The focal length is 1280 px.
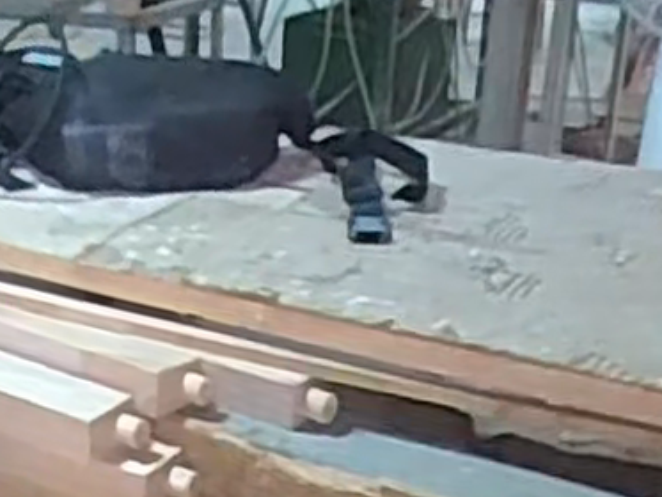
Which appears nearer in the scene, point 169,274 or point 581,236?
point 169,274

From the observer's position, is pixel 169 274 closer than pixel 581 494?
No

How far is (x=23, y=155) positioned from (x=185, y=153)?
15.0 cm

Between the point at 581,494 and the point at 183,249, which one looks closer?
the point at 581,494

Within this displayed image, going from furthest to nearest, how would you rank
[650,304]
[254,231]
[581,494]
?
[254,231] > [650,304] > [581,494]

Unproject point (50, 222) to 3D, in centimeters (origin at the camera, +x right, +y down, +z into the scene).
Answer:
(-21.5, -2.0, 96.3)

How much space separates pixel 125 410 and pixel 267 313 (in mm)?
110

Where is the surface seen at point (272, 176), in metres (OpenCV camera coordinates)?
(-0.050, -0.060, 1.074)

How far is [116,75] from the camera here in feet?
3.455

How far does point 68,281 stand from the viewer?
90.1 centimetres

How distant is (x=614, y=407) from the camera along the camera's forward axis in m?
0.738

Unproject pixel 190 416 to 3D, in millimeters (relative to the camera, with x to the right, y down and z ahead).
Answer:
(-90, 108, 812)

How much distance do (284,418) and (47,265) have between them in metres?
0.223

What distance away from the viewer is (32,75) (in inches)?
44.24

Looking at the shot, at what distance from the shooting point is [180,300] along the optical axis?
858 mm

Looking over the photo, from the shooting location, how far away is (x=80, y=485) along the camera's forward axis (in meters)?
0.790

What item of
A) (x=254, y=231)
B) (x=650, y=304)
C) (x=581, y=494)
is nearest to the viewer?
(x=581, y=494)

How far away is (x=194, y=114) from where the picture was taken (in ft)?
3.405

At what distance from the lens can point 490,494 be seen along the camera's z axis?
29.41 inches

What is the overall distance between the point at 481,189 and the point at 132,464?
40.6cm

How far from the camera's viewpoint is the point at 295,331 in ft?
2.660

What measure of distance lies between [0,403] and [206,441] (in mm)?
139

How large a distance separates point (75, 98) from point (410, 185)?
291mm
